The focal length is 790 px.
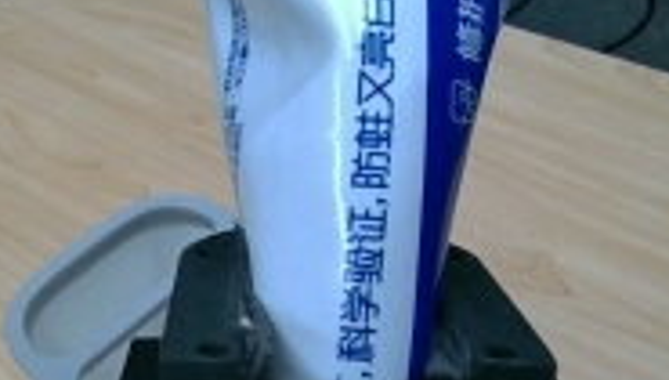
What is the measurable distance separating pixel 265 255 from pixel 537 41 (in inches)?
17.49

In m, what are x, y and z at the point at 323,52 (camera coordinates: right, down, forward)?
(-0.001, -0.013, 0.075)

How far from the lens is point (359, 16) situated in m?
0.074

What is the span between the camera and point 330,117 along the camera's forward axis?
75 mm

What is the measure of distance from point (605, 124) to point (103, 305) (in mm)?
300

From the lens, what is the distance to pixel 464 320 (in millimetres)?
84

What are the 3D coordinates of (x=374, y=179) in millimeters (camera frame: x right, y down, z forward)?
(4, -1, 76)

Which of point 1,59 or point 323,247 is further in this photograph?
point 1,59

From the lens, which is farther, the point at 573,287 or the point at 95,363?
the point at 573,287

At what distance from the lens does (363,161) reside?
0.076 meters

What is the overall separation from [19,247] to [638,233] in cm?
30.6

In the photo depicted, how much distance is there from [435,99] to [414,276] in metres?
0.017

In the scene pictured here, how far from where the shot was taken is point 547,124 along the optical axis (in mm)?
440

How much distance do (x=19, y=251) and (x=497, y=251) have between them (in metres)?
0.240

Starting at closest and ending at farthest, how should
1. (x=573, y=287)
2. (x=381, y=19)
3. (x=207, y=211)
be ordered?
(x=381, y=19)
(x=207, y=211)
(x=573, y=287)

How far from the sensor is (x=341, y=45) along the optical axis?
74 mm

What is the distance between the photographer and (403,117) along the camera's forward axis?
75 millimetres

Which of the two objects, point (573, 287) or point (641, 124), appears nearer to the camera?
point (573, 287)

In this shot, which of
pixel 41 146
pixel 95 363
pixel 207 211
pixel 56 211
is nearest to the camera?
pixel 95 363

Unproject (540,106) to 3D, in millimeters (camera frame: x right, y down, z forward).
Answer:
(112, -45, 451)

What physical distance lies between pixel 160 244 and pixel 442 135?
18.7 centimetres

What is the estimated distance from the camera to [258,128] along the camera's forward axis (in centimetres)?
8.1

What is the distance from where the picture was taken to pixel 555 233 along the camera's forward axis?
38.1 centimetres
